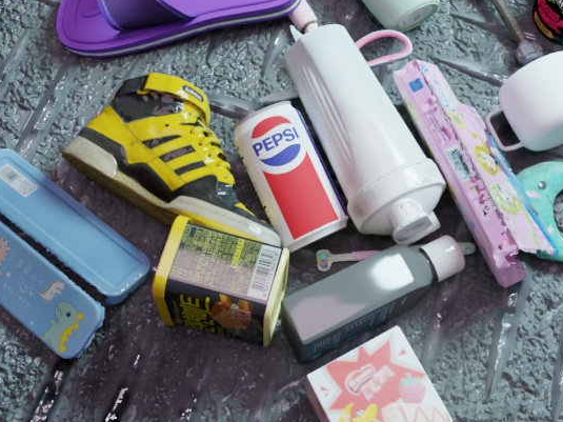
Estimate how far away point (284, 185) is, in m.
0.891
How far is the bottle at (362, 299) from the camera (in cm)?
88.5
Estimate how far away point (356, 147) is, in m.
0.886
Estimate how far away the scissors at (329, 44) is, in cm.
100.1
